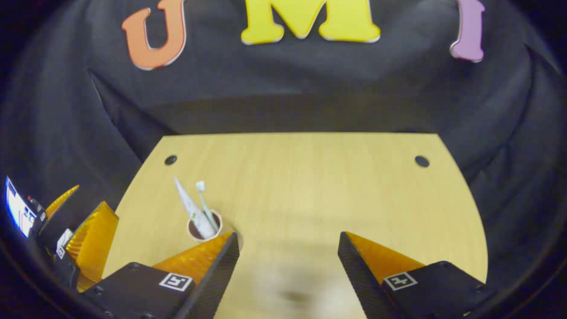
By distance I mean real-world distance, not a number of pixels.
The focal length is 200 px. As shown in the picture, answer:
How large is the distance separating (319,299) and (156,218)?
1.597 feet

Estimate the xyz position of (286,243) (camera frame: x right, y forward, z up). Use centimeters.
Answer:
(0.6, 40.1, -21.4)

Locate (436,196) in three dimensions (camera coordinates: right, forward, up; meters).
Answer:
(0.426, 0.412, -0.122)

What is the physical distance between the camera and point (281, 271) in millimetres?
350

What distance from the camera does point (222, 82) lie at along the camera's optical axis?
0.542 meters

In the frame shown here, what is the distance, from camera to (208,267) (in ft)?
0.301

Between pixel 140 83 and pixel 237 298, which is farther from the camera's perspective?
pixel 140 83

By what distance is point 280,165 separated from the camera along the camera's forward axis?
576 mm

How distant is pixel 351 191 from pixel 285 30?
511 millimetres

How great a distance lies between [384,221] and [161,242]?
0.575 metres

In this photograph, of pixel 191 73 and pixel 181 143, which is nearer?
pixel 191 73

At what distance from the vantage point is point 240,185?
534mm

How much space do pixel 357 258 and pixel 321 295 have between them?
307 millimetres

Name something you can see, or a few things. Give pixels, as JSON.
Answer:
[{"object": "cup", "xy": [204, 227]}]

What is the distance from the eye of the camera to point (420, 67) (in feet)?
1.252

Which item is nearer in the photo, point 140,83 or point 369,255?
point 369,255

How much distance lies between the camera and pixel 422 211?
0.395 metres

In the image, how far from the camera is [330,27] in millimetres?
372
